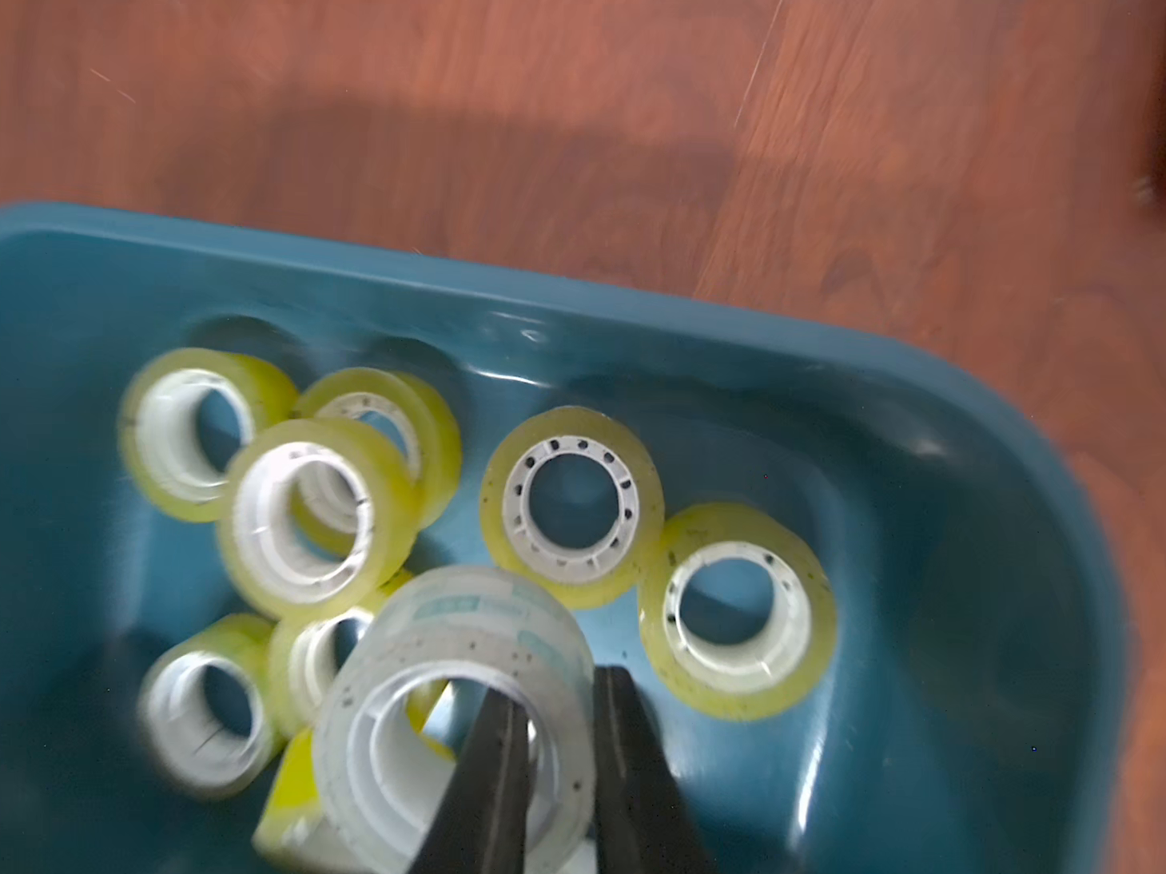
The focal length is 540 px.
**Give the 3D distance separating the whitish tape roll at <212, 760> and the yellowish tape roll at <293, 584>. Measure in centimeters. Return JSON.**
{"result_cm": 7.2}

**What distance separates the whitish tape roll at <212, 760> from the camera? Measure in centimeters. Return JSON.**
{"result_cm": 16.0}

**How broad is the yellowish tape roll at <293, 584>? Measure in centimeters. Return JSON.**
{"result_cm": 4.9}

